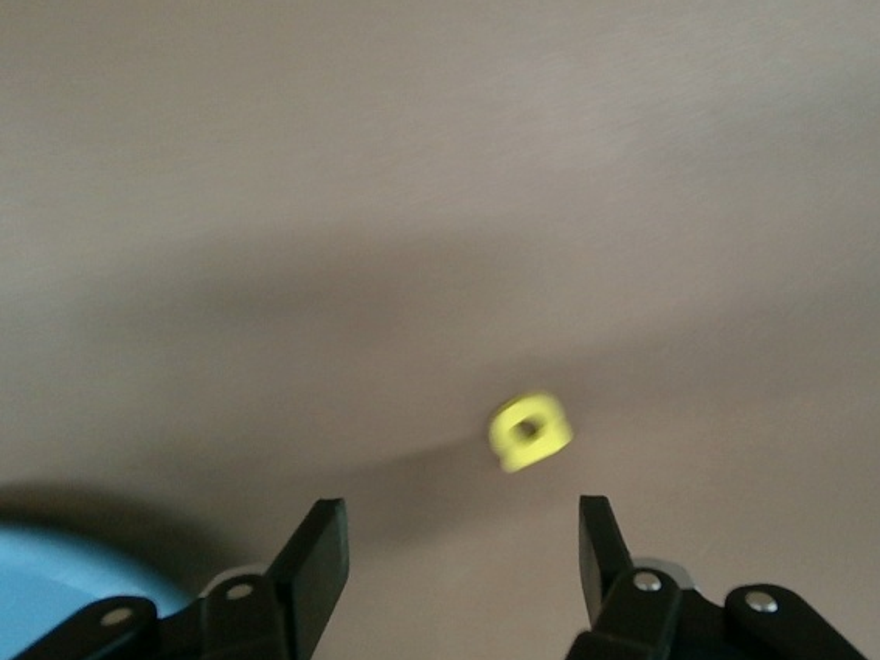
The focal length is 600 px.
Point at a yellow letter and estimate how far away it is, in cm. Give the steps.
Pixel: (530, 434)
Edges: (491, 446), (564, 412)
Size in the image = √((564 − 491)² + (446 − 412)²) = 81 px
Actual size ≈ 3.2 cm
Distance = focal length × actual size / size in the image = 600 × 3.2 / 81 = 23.7 cm
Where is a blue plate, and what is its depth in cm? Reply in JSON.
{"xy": [48, 597], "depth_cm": 22.5}
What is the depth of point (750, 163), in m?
0.229
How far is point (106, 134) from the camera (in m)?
0.203
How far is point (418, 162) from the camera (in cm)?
21.6
